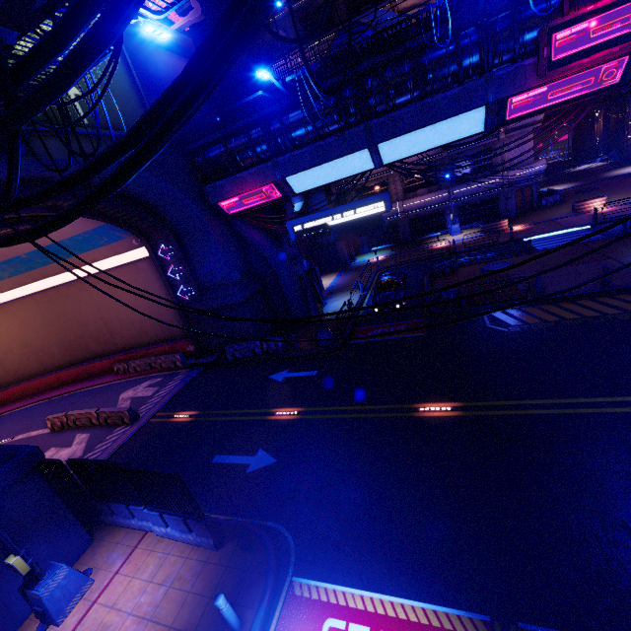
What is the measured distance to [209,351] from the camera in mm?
22953

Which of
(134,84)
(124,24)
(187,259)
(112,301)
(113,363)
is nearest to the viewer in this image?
(124,24)

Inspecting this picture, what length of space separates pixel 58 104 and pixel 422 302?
19.1m

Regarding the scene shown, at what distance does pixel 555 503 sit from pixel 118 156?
36.3 feet

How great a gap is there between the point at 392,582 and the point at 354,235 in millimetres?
13003

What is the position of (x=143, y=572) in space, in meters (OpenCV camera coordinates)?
(-4.85, 7.24, 8.89)

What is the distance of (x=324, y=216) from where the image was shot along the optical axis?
15562 mm

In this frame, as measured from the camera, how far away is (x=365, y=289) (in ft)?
84.2

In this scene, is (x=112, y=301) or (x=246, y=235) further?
(x=112, y=301)

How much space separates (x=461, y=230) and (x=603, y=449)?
29614 mm

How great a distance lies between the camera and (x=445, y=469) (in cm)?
923

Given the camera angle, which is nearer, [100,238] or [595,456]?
[595,456]

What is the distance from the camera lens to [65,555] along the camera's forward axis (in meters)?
9.65

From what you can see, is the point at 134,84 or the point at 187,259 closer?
the point at 134,84

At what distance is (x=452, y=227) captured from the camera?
32.7 metres

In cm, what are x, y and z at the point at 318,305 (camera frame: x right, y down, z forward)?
(20, -59, 1786)

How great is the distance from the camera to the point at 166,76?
56.3ft

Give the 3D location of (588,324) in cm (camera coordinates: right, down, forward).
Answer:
(1154, 40, 1336)

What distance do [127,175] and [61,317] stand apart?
27.6 meters

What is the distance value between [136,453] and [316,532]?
10249 mm

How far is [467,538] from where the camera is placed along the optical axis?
7441mm

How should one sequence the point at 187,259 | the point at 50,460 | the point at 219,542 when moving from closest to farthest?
1. the point at 219,542
2. the point at 50,460
3. the point at 187,259

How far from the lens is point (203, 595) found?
786cm
